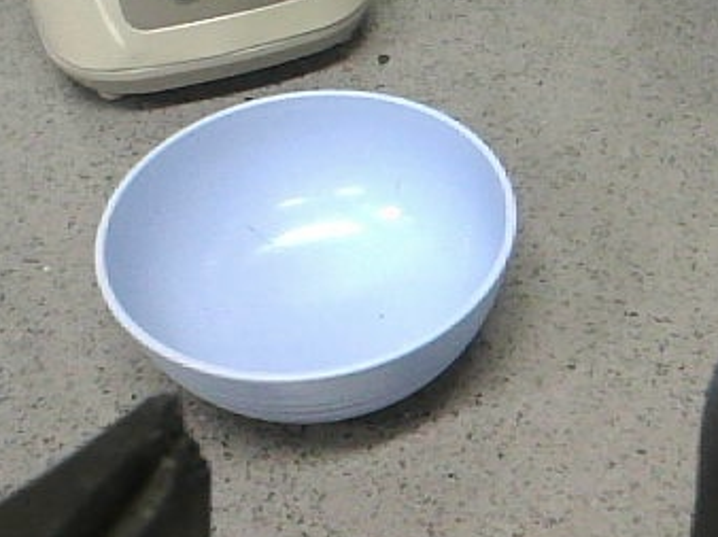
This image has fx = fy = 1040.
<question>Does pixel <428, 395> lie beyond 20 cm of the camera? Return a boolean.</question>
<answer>true</answer>
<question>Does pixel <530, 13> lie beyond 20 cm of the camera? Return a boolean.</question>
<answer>true</answer>
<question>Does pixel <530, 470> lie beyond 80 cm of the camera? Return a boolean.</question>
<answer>false</answer>
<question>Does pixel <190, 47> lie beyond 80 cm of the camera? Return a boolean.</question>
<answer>false</answer>
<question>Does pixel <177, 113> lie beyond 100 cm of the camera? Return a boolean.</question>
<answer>false</answer>
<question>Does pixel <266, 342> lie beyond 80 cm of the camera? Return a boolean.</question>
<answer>false</answer>
